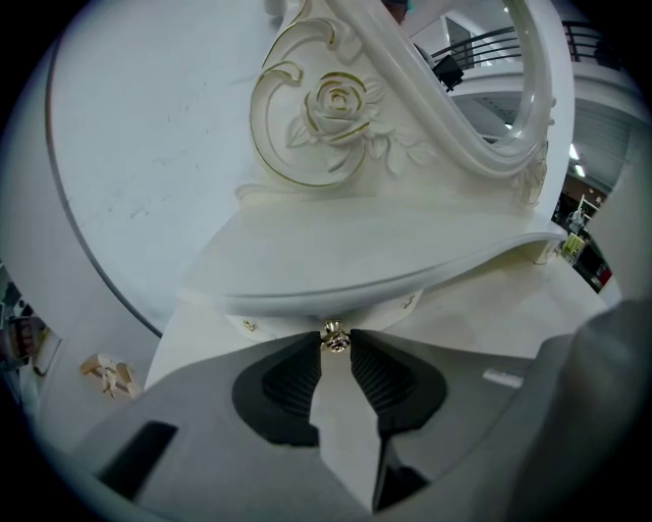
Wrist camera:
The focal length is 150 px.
Locate a ledge and estimate the distance from the camera (centimeters). (x=386, y=273), 7.8 centimetres
